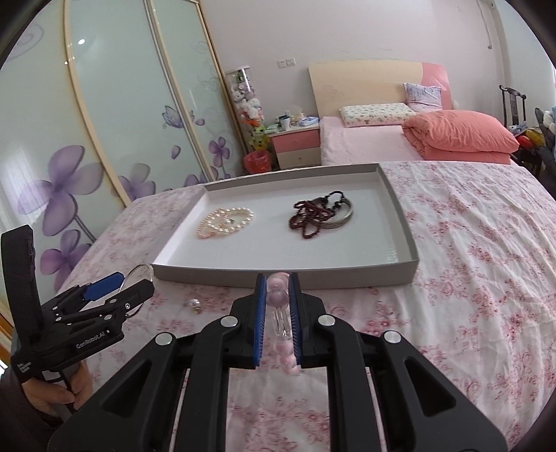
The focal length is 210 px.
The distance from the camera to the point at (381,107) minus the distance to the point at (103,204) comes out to 0.77 metres.
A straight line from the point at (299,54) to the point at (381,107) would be 0.93 metres long.
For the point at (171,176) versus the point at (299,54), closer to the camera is the point at (171,176).
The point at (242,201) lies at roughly 0.37 metres from the camera.
